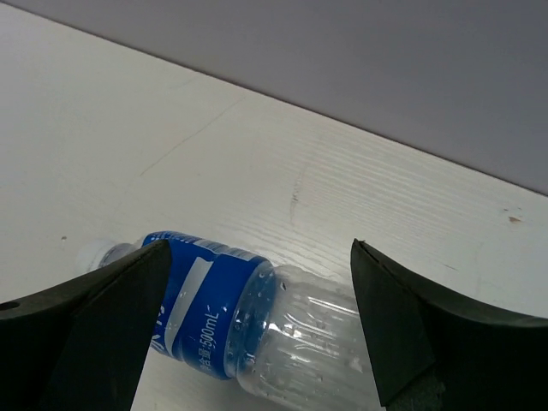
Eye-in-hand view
Q: Let me know the depth of the spot at pixel (x=177, y=298). I need it in millimeters. A rough figure will do. Tell me briefly.
A: It's about 151 mm away.
Q: Let me know the depth of the spot at pixel (x=484, y=251). I need it in millimeters. A rough figure will do. Tell me briefly.
A: It's about 195 mm away.
Q: Let me know the depth of the spot at pixel (x=353, y=55). I need it in millimeters. A rough figure will do. Tell me briefly.
A: It's about 179 mm away.
Q: Let me know the depth of the spot at pixel (x=248, y=337). I need it in millimeters. A rough figure will do. Tell me briefly.
A: It's about 162 mm away.
Q: Let me know the depth of the spot at pixel (x=39, y=276). I need it in millimeters. A rough figure will do. Tell me briefly.
A: It's about 239 mm away.
